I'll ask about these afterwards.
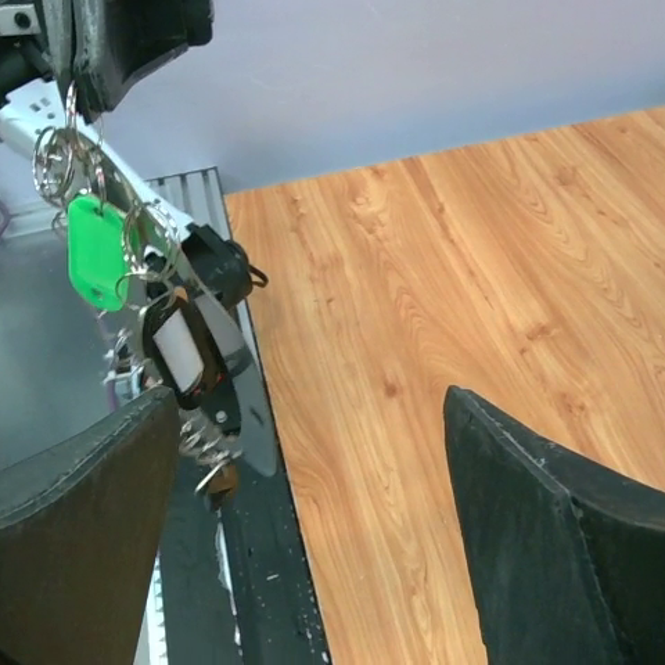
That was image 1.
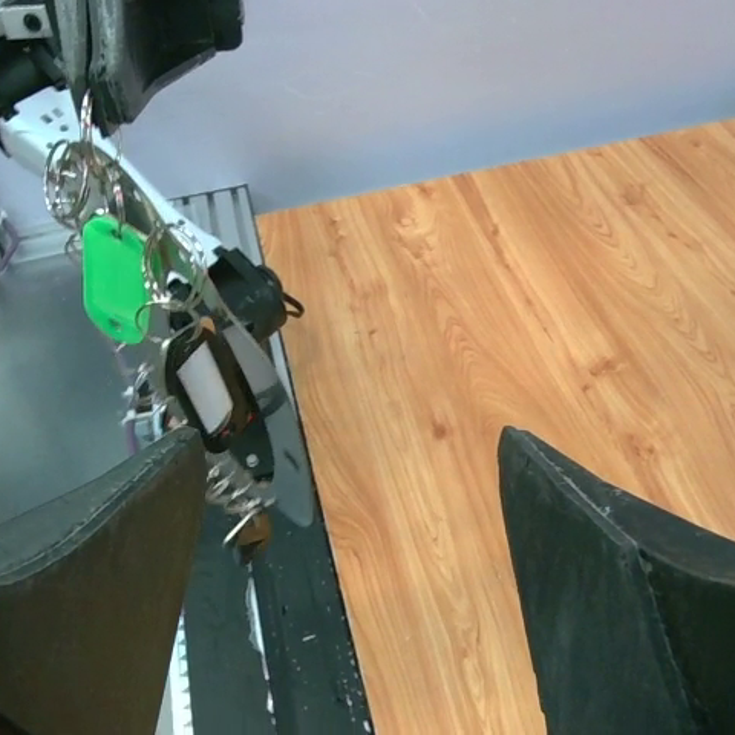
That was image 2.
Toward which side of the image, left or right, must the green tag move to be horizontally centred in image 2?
right
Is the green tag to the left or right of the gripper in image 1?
left
